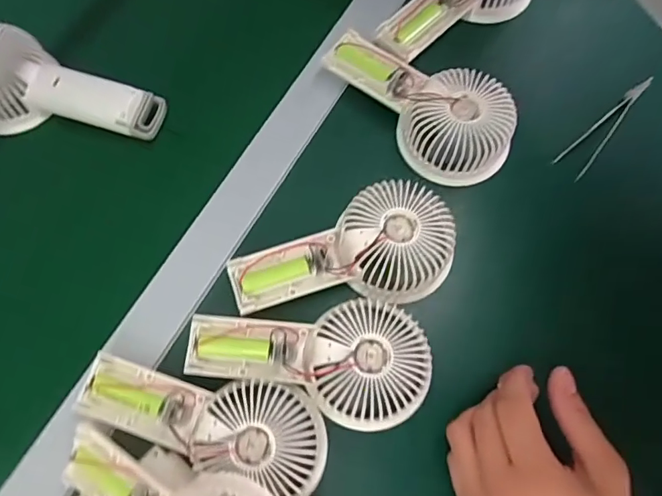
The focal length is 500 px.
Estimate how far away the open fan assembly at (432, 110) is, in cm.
39.9
